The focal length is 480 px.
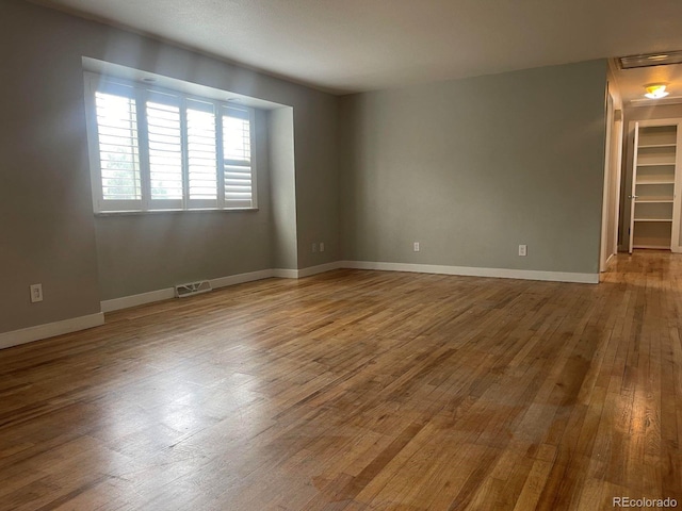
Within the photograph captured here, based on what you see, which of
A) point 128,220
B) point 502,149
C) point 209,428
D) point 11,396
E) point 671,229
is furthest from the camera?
point 671,229

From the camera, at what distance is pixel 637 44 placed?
4535mm

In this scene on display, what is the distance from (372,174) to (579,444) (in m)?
5.17

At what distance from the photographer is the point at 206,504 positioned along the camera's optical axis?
1537 mm

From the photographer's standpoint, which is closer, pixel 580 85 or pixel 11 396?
pixel 11 396

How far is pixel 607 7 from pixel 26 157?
4.38 m

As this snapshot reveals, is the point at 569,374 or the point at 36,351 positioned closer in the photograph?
the point at 569,374

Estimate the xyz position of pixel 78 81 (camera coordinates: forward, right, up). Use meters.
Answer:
(3.68, -2.00, 1.33)

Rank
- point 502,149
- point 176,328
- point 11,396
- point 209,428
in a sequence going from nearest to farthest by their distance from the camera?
point 209,428, point 11,396, point 176,328, point 502,149

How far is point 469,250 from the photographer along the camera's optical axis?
19.9ft

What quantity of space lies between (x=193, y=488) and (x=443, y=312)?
2854 millimetres

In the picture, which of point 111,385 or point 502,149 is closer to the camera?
point 111,385

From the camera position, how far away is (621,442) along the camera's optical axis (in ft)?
6.15

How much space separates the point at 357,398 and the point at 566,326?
205 centimetres

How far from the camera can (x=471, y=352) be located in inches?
119

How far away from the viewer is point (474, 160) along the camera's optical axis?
5918mm

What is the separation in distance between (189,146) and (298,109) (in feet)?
5.23

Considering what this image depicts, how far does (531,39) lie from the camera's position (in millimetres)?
4410

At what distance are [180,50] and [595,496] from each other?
457cm

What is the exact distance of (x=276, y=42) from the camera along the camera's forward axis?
435 centimetres

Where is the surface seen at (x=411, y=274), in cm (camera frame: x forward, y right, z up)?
(631, 93, -24)

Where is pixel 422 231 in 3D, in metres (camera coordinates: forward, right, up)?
(6.37, 1.07, 0.32)

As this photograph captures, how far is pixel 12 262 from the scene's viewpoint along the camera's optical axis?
130 inches
